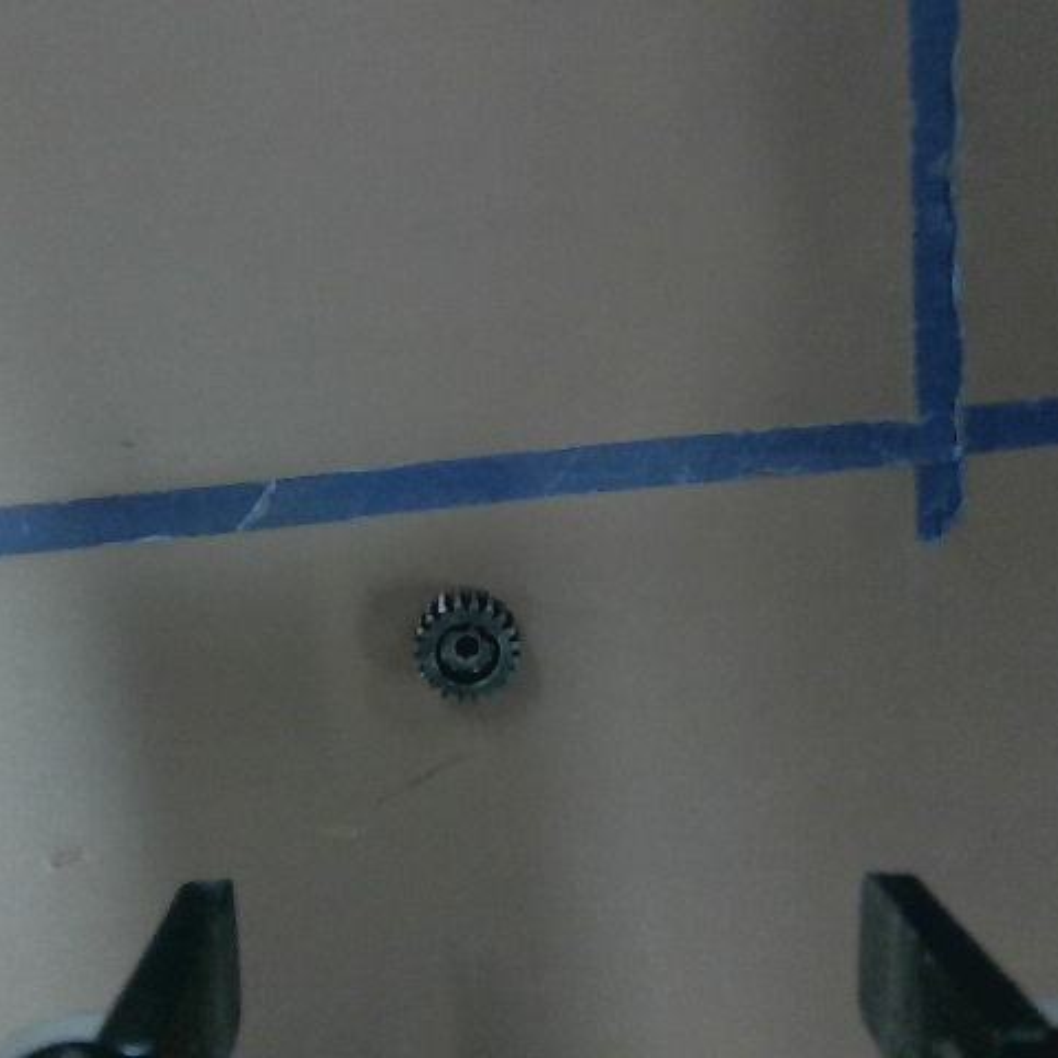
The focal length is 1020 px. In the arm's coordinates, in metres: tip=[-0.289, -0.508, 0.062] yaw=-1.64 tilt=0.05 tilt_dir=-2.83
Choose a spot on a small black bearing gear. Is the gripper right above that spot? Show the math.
Small black bearing gear: pixel (466, 649)
Spot straight below the gripper: (517, 757)
Error right in the picture ≈ -0.010 m
Error up in the picture ≈ 0.025 m
Picture right, in the arm's axes = (cos(yaw), sin(yaw)) = (cos(-1.64), sin(-1.64)) = (-0.069, -0.998)
Picture up, in the arm's axes = (-sin(yaw), cos(yaw)) = (0.998, -0.069)
Move = error right × picture right + error up × picture up = -0.010 × (-0.069, -0.998) + 0.025 × (0.998, -0.069) = (0.026, 0.008) m
Goal = tip + move = (-0.289, -0.508) + (0.026, 0.008) = (-0.263, -0.500) m
Distance to move = √(0.026² + 0.008²) = 0.027 m
Lined up (within 0.02 m)? 0.027 ≥ 0.02, so no
